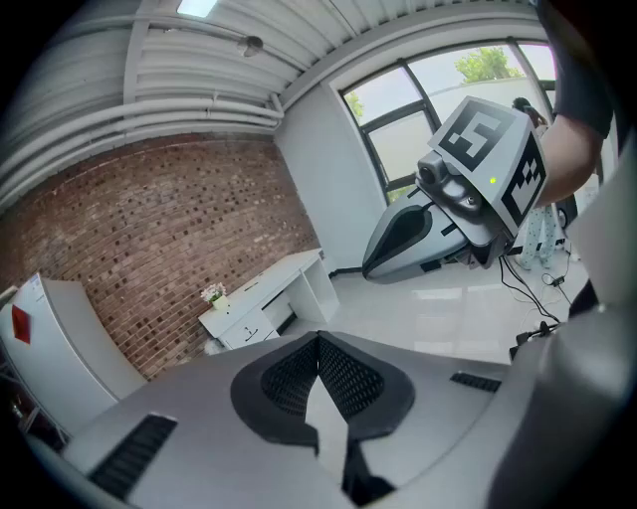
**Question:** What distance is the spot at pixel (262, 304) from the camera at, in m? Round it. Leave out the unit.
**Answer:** 1.04

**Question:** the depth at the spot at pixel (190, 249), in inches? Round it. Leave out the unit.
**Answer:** 45

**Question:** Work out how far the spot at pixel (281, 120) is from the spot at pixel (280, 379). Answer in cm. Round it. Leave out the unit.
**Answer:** 265

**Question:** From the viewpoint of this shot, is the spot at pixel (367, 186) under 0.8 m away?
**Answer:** Nope.

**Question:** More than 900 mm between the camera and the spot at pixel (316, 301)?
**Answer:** Yep.

